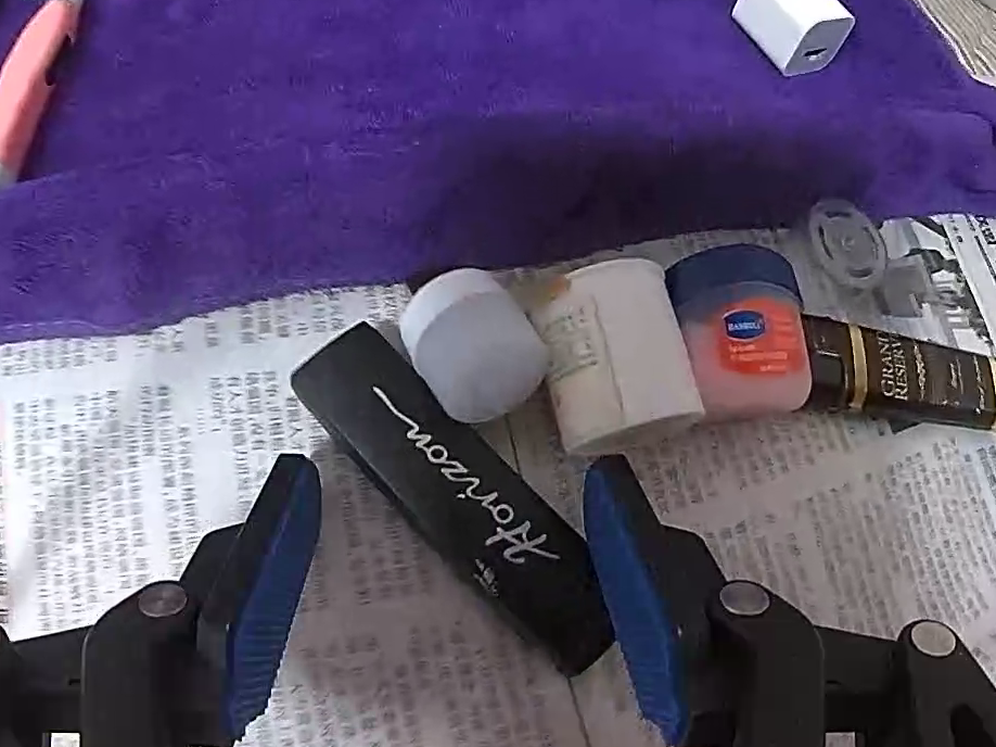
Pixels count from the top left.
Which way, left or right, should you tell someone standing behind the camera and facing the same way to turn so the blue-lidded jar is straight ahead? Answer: right
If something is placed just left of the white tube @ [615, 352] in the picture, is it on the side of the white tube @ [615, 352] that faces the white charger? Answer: no
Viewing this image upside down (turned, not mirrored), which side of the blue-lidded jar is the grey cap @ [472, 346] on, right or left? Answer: right
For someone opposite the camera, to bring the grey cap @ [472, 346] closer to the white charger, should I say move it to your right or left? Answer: left
